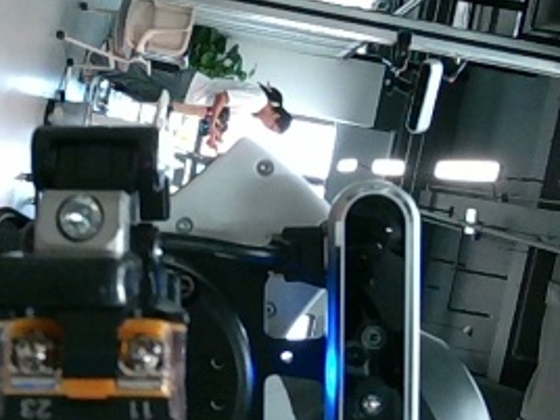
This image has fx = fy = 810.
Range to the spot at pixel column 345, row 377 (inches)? 8.9 inches.
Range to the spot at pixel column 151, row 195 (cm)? 15.9 centimeters.
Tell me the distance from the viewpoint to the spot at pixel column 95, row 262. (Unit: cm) 13.7 centimeters.
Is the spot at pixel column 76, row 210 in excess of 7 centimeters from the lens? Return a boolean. True
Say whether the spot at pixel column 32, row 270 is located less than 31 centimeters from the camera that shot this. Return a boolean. True
